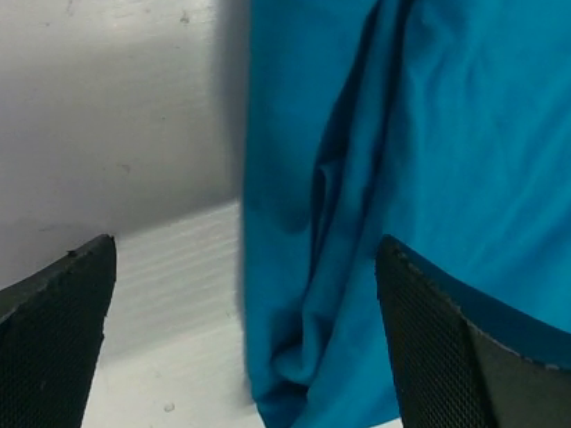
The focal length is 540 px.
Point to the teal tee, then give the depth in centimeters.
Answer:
(510, 93), 16.2 centimeters

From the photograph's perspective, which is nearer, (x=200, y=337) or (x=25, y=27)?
(x=25, y=27)

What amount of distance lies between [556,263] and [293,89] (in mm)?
151

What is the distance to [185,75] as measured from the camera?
13.0cm

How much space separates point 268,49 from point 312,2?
0.047 feet

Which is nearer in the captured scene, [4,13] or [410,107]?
[4,13]

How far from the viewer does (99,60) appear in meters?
0.119

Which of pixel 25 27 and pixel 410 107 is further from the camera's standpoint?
pixel 410 107

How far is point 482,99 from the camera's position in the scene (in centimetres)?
15.6

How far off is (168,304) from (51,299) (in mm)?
68

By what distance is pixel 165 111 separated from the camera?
13.4 cm

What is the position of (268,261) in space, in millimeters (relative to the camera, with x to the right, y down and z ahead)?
(-5, 14, 169)

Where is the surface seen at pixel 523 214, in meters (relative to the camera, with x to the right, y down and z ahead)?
(0.087, 0.000, 0.199)

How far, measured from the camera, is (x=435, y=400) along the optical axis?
0.336ft

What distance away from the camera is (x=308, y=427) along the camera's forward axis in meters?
0.199

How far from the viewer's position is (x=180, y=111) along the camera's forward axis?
13.5 cm

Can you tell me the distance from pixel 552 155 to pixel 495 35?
0.066 meters

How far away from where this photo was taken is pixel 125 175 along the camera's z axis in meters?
0.139
